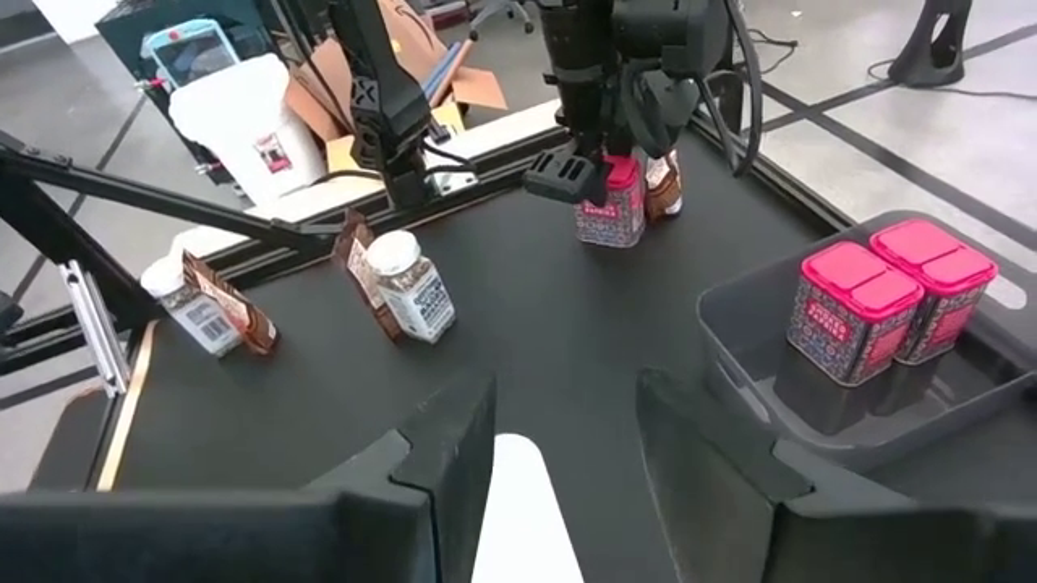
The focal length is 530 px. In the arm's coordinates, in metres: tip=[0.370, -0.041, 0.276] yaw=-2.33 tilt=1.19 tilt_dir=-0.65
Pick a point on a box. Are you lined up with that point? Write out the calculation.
Box: at (951, 269)
Going straight down, the gripper lands: below the image
Gap right in the image ≈ 0.228 m
Gap up in the image ≈ 0.196 m
Image right, in the arm's axes = (cos(yaw), sin(yaw)) = (cos(-2.33), sin(-2.33)) = (-0.688, -0.725)
Image up, in the arm's axes = (-sin(yaw), cos(yaw)) = (0.725, -0.688)
Move = gap right * image right + gap up * image up = 0.228 * (-0.688, -0.725) + 0.196 * (0.725, -0.688) = (-0.015, -0.300) m
Target = tip + move = (0.370, -0.041) + (-0.015, -0.300) = (0.355, -0.341) m
Distance to move = sqrt((-0.015)^2 + (-0.300)^2) = 0.300 m
Lined up (within 0.02 m)? 0.300 >= 0.02, so no
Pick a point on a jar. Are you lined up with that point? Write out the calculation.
Jar: at (412, 289)
Going straight down, the gripper lands: below the image
Gap right in the image ≈ -0.162 m
Gap up in the image ≈ 0.271 m
Image right, in the arm's axes = (cos(yaw), sin(yaw)) = (cos(-2.33), sin(-2.33)) = (-0.688, -0.725)
Image up, in the arm's axes = (-sin(yaw), cos(yaw)) = (0.725, -0.688)
Move = gap right * image right + gap up * image up = -0.162 * (-0.688, -0.725) + 0.271 * (0.725, -0.688) = (0.308, -0.069) m
Target = tip + move = (0.370, -0.041) + (0.308, -0.069) = (0.678, -0.110) m
Distance to move = sqrt(0.308^2 + (-0.069)^2) = 0.316 m
Lined up (within 0.02 m)? 0.316 >= 0.02, so no
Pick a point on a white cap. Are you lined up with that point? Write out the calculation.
White cap: at (394, 251)
Going straight down, the gripper lands: below the image
Gap right in the image ≈ -0.167 m
Gap up in the image ≈ 0.285 m
Image right, in the arm's axes = (cos(yaw), sin(yaw)) = (cos(-2.33), sin(-2.33)) = (-0.688, -0.725)
Image up, in the arm's axes = (-sin(yaw), cos(yaw)) = (0.725, -0.688)
Move = gap right * image right + gap up * image up = -0.167 * (-0.688, -0.725) + 0.285 * (0.725, -0.688) = (0.322, -0.075) m
Target = tip + move = (0.370, -0.041) + (0.322, -0.075) = (0.692, -0.116) m
Distance to move = sqrt(0.322^2 + (-0.075)^2) = 0.331 m
Lined up (within 0.02 m)? 0.331 >= 0.02, so no
